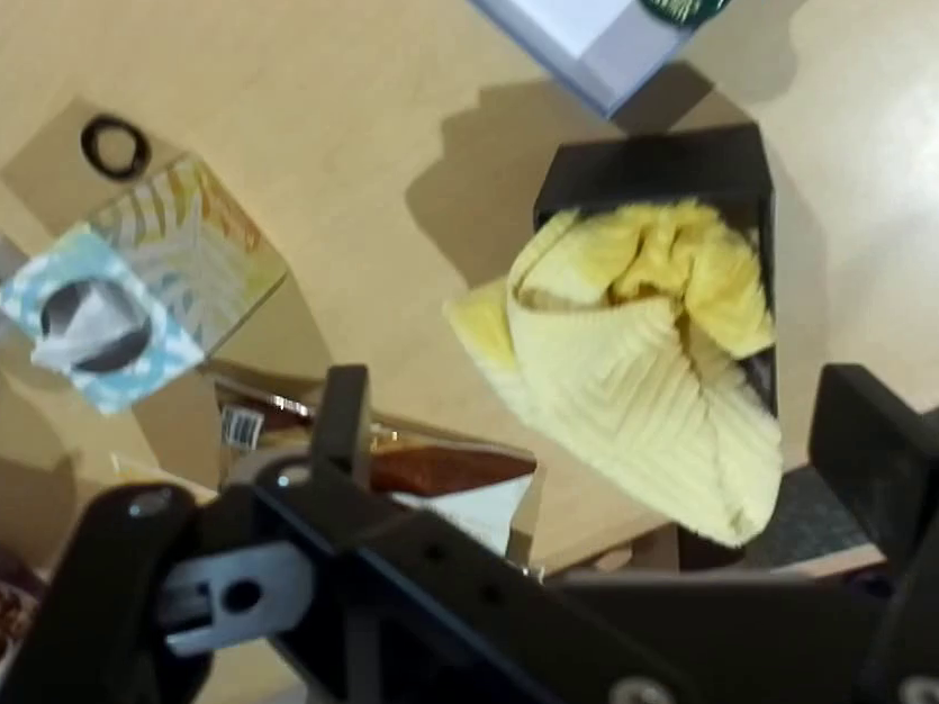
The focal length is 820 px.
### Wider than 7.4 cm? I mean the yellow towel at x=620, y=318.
Yes

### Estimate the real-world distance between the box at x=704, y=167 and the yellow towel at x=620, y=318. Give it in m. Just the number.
0.094

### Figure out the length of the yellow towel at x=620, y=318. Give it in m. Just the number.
0.208

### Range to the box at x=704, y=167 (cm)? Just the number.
45.0

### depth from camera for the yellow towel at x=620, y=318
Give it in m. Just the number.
0.456

